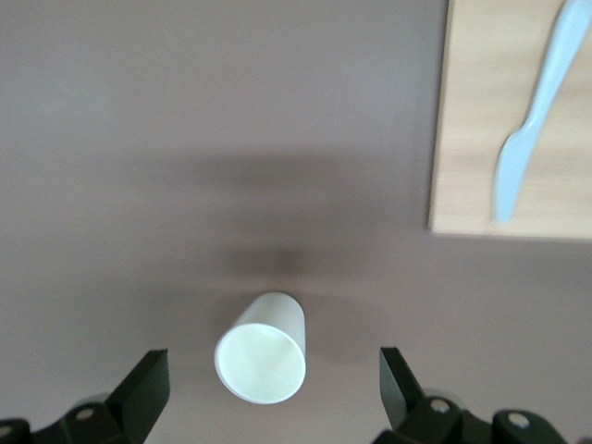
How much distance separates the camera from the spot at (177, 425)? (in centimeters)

41.9 centimeters

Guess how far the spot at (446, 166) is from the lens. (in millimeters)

296 millimeters

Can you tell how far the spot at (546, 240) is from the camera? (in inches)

12.2 inches

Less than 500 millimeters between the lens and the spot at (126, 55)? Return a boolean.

True

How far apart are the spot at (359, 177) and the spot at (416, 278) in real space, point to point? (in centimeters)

11.1 centimeters

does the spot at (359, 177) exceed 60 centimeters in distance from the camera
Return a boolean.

False

